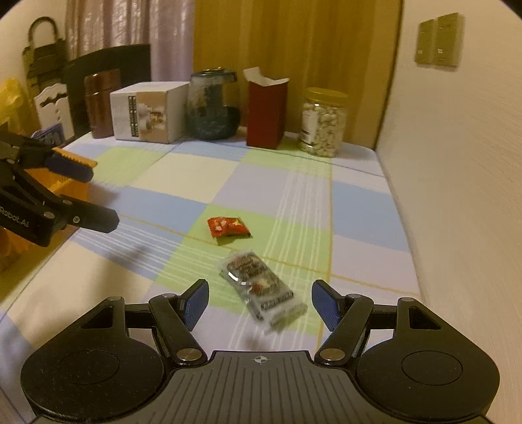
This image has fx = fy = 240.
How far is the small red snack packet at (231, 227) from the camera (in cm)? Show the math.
True span ≈ 4.5 cm
Edges: (209, 227), (246, 227)
Apparent span = 246 - 209 = 37 px
Depth = focal length * true span / apparent span = 240 * 4.5 / 37 = 29.2 cm
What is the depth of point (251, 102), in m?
0.449
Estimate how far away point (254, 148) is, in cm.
50.6
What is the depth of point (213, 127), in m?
0.505
